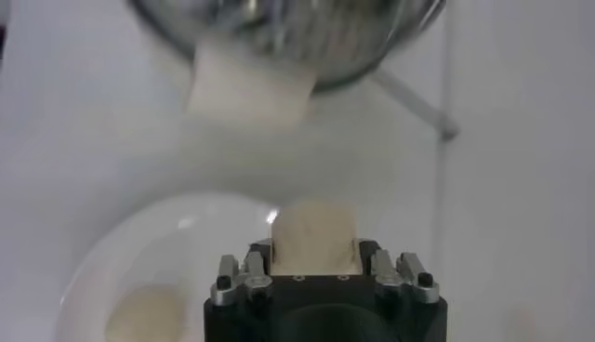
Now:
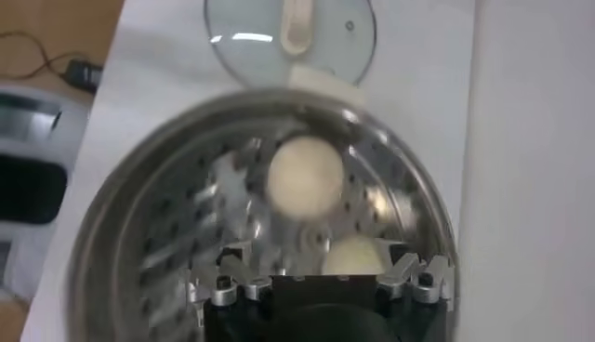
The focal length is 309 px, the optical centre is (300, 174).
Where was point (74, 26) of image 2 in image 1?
out of view
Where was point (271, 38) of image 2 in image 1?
out of view
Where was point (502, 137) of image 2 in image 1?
out of view
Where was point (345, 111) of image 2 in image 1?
out of view
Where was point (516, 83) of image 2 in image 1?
out of view
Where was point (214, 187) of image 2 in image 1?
out of view
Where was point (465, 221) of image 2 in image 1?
[442, 29]
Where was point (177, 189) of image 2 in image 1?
out of view
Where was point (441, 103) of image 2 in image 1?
out of view
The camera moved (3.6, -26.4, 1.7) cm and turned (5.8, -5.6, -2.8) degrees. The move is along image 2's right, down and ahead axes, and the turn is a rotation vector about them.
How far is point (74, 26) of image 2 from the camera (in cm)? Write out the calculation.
Same point in image 1: out of view, so can't triangulate
Estimated depth ~ 109.5 cm
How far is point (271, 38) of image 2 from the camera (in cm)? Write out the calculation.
Same point in image 1: out of view, so can't triangulate
Estimated depth ~ 48.9 cm
